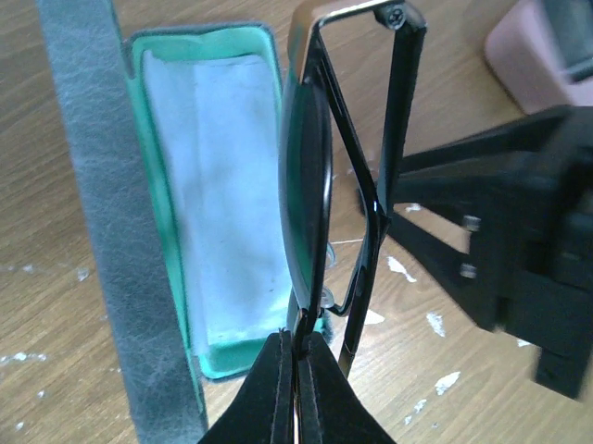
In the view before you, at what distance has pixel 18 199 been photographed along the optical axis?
0.158 metres

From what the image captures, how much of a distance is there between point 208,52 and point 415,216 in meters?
0.142

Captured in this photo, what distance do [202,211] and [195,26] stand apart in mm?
90

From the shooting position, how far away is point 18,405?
15.8cm

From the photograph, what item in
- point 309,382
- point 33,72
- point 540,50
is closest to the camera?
point 309,382

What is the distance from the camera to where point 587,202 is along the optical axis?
9.9 cm

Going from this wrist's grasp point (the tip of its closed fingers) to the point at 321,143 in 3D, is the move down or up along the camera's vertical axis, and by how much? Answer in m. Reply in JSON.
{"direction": "up", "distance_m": 0.051}

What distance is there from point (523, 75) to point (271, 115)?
0.153 m

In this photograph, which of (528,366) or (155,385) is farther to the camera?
(528,366)

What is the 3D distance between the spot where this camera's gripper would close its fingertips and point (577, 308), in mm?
76

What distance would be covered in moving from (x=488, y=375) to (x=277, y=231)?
0.539 feet

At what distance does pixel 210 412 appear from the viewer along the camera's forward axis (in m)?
0.180

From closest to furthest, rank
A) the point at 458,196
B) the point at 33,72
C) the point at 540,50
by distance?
1. the point at 458,196
2. the point at 33,72
3. the point at 540,50

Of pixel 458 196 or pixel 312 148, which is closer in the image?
pixel 312 148

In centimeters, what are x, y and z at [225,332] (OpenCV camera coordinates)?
(-3.4, 5.2, 17.7)

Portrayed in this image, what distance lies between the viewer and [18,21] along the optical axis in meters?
0.158

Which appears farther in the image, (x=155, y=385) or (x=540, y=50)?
(x=540, y=50)

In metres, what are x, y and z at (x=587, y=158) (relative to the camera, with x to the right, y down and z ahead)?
(0.087, -0.020, 0.107)

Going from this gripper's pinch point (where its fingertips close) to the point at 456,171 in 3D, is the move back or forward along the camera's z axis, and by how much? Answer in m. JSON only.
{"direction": "forward", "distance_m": 0.034}

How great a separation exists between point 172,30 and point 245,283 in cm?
12.6

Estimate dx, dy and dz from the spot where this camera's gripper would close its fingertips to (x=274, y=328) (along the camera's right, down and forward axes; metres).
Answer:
(-0.011, 0.018, 0.088)

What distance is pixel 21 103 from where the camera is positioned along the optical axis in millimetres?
158

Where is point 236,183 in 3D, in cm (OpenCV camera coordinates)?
(-2.9, -2.1, 18.3)

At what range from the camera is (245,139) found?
185 millimetres

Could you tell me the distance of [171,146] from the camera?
0.173 m

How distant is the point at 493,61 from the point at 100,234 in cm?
23.8

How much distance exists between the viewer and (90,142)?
0.294 feet
